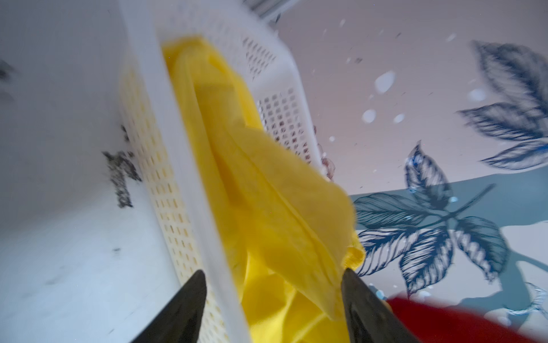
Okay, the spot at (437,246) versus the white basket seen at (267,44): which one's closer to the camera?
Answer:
The white basket seen at (267,44) sits closer.
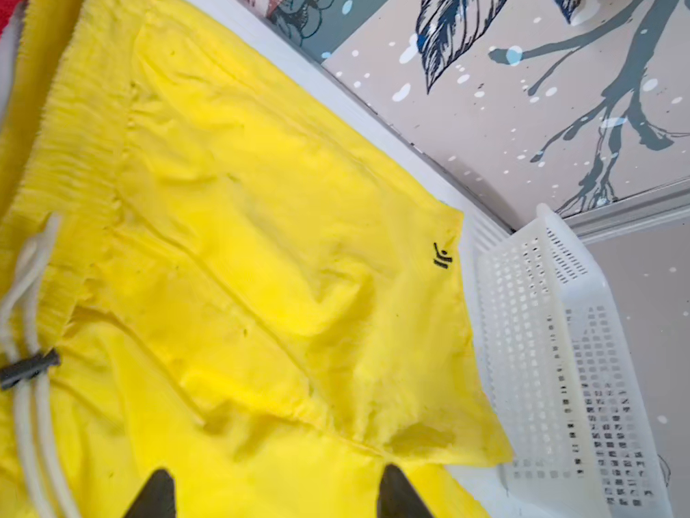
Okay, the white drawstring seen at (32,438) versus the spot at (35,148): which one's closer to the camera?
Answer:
The white drawstring seen at (32,438) sits closer.
